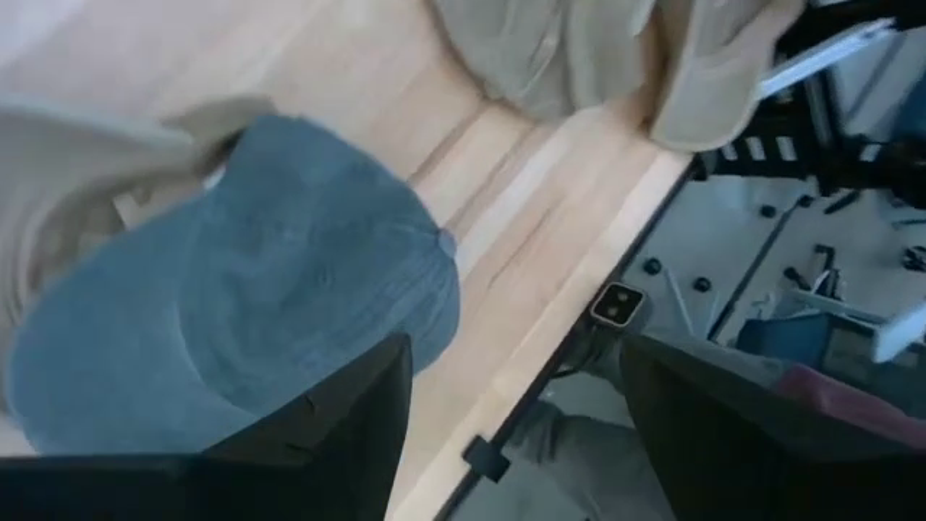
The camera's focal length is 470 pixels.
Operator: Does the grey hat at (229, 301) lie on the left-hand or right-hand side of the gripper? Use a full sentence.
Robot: Relative to the end effector, the grey hat at (229, 301) falls on the left.
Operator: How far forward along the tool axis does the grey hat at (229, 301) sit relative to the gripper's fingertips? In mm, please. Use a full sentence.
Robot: The approach depth from the fingertips to the grey hat at (229, 301) is about 109 millimetres.
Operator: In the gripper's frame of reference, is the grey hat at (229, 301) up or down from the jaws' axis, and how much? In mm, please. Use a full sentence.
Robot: For the arm to point straight at the grey hat at (229, 301), its up/down shift in the gripper's own frame is 38 millimetres down.
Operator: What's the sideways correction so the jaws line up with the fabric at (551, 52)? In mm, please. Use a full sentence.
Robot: The arm's lateral step to align the jaws with the fabric at (551, 52) is 58 millimetres to the right.
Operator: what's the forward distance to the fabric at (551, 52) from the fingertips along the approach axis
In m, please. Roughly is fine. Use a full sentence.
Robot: Projected onto the approach axis, the distance from the fingertips to the fabric at (551, 52) comes to 0.32 metres.
